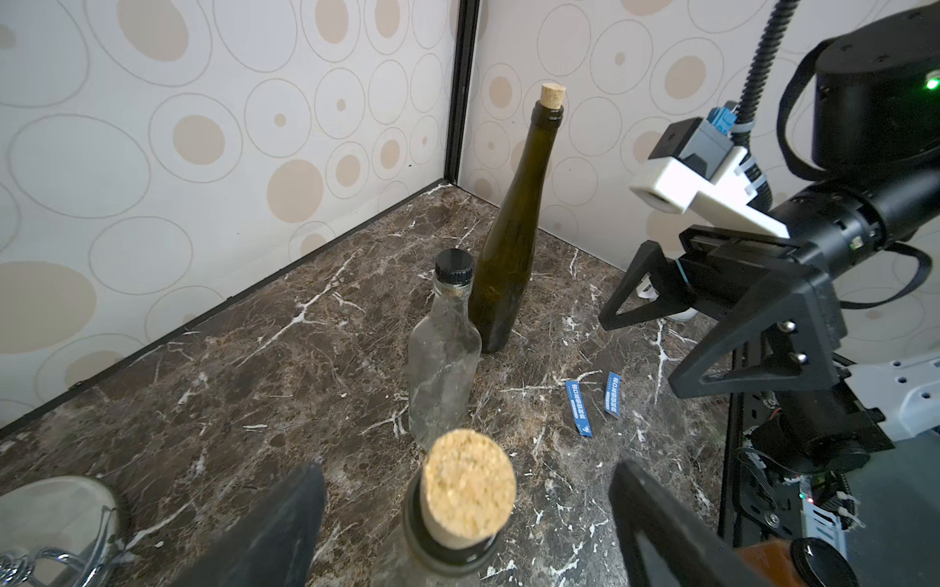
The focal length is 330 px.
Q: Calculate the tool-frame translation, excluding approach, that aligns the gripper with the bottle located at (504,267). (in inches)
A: It's 1.9 in to the right and 2.8 in down in the gripper's frame.
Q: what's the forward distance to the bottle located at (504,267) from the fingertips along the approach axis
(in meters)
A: Approximately 0.312 m.
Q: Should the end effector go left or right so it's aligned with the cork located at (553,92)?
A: Pretty sure it's right.
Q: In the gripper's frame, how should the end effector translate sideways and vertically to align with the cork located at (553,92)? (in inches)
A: In the gripper's frame, pointing the fingers straight at the cork located at (553,92) calls for a shift of 3.1 in to the right and 4.1 in up.
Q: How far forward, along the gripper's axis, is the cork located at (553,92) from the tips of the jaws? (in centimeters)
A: That'd be 27.4 cm.
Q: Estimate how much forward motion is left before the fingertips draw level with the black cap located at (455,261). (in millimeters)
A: Roughly 156 mm ahead of the tips.
